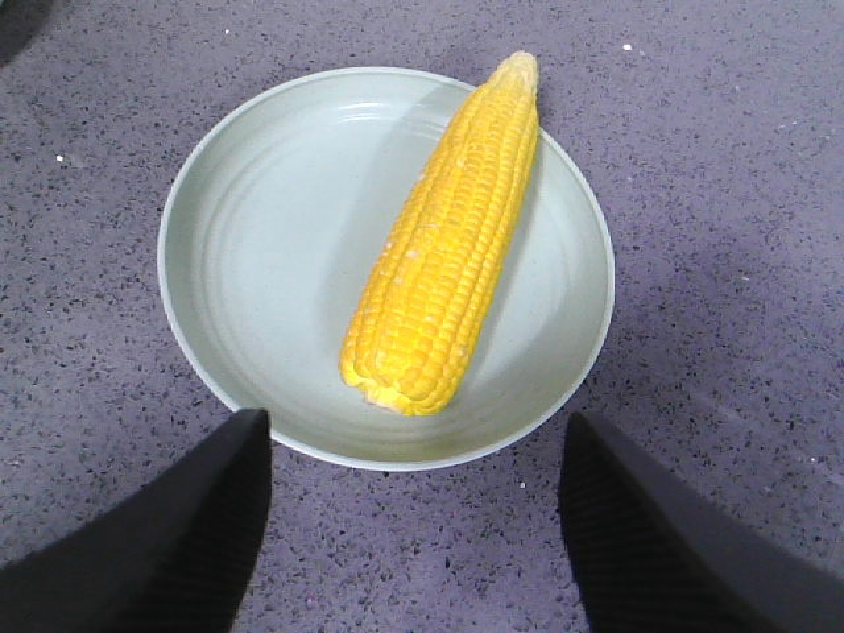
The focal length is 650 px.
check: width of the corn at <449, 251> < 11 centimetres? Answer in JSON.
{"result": true}
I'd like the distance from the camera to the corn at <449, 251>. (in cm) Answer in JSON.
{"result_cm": 25.1}
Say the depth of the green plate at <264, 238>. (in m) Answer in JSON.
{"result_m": 0.291}
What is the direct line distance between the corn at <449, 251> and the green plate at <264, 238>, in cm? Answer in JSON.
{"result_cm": 9.1}
